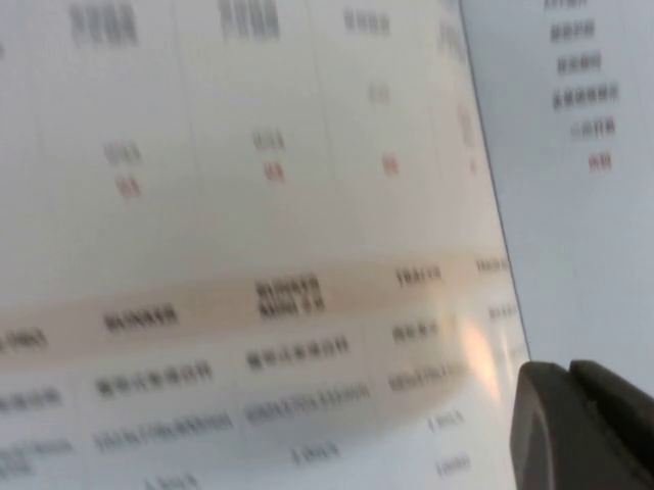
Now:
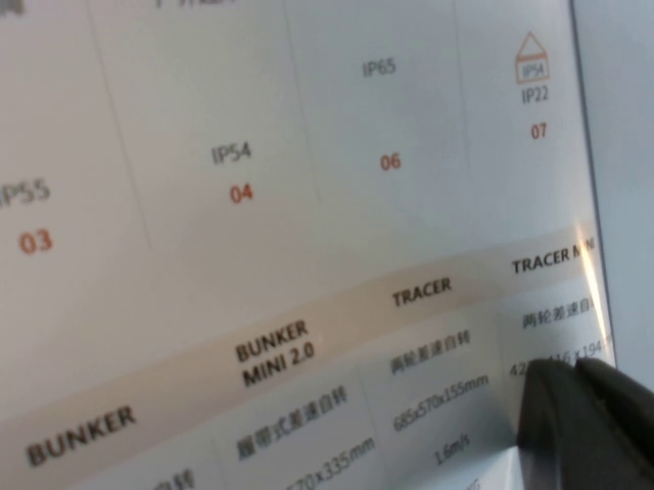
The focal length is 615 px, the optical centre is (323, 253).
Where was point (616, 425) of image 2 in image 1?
on the gripper
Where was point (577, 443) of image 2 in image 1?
on the gripper
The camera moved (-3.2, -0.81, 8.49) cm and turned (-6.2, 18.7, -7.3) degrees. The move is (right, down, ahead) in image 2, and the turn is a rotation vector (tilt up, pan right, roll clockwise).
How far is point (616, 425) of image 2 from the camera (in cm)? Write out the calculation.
In image 1: it moves with the camera, so can't triangulate
Estimated depth ≈ 8.7 cm
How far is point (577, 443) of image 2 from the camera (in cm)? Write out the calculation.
In image 1: it moves with the camera, so can't triangulate
Estimated depth ≈ 8.2 cm
